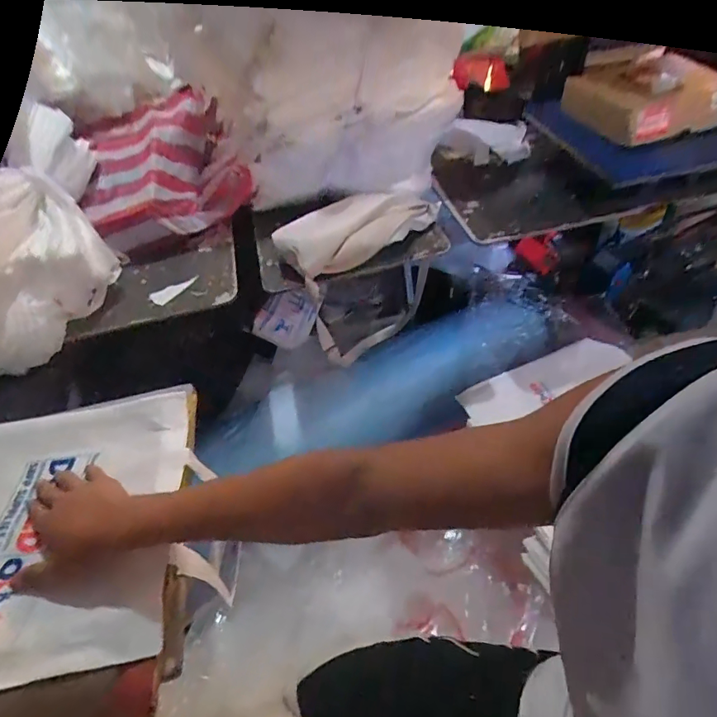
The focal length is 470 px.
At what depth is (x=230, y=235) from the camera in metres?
1.10

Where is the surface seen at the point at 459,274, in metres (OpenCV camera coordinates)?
(0.319, -0.264, 1.467)

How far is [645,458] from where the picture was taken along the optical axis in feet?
0.72

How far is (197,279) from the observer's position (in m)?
0.97

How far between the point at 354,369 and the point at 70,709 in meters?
0.93

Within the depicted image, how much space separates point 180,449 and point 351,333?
3.472 ft

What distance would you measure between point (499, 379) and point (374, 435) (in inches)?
14.62

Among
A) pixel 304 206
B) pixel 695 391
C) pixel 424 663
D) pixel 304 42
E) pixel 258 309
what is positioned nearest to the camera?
pixel 695 391

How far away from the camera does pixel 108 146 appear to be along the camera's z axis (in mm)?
1135

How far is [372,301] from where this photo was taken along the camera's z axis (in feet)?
4.91

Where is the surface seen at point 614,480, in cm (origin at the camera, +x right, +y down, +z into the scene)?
(12.9, 6.1, 23.3)

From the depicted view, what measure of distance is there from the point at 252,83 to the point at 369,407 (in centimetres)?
81.9

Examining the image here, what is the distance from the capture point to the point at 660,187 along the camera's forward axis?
101.5 cm

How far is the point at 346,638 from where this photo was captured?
3.684 ft

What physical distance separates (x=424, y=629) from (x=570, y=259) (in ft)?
3.87

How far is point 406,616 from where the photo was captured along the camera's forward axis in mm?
1163

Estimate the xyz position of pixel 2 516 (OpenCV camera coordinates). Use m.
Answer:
(-0.431, 0.192, 0.565)

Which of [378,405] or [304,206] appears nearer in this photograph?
[304,206]

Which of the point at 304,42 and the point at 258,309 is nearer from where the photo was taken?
the point at 304,42

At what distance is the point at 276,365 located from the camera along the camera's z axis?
1.27m

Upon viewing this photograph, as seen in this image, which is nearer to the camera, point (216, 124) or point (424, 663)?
point (424, 663)

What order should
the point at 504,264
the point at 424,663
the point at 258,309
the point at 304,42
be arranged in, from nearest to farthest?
1. the point at 424,663
2. the point at 304,42
3. the point at 258,309
4. the point at 504,264

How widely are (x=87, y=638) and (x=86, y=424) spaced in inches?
10.80
